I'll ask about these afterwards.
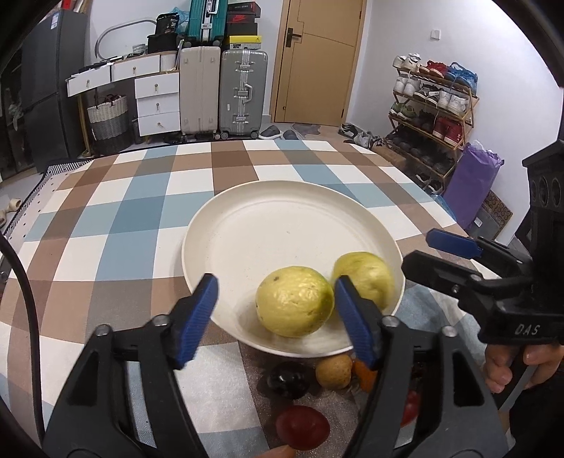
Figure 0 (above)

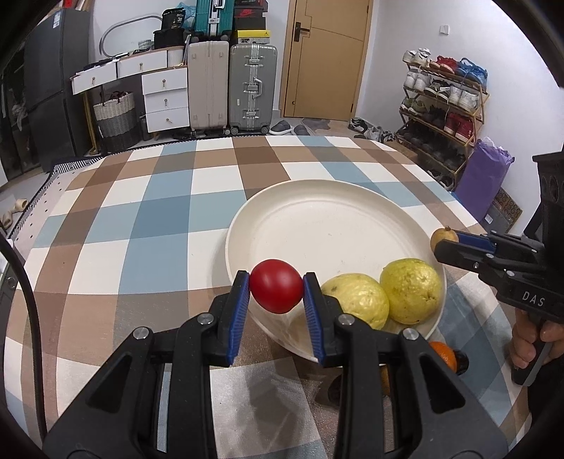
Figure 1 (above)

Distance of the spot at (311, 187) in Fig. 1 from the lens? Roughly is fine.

approximately 29 cm

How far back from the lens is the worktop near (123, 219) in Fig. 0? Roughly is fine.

approximately 26 cm

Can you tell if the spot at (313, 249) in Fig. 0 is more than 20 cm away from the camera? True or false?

true

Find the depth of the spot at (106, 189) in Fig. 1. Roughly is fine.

approximately 29 cm

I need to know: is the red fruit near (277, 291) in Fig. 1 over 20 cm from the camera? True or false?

false

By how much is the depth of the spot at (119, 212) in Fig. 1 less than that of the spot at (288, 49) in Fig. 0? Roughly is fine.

177 cm

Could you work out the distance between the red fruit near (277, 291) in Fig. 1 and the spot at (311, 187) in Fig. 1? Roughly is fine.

approximately 21 cm

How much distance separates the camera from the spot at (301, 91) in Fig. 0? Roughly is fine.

approximately 247 cm

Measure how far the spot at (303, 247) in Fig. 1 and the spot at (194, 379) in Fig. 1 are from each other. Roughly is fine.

approximately 20 cm

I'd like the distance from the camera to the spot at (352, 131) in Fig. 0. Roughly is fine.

approximately 261 cm

